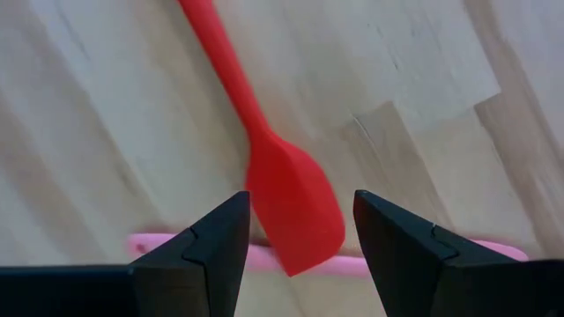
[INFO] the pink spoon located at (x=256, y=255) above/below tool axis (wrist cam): 5 centimetres down.
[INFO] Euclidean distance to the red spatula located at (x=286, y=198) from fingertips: 3 centimetres.
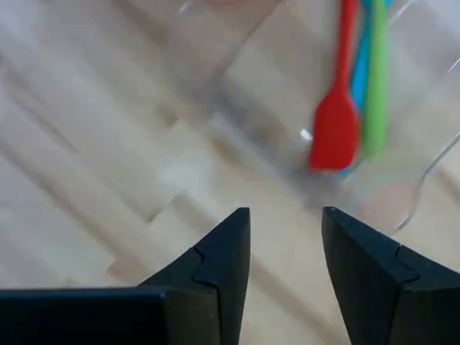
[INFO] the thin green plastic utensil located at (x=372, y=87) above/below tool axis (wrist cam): 3 centimetres up.
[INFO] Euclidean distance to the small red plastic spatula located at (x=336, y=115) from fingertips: 17 centimetres.
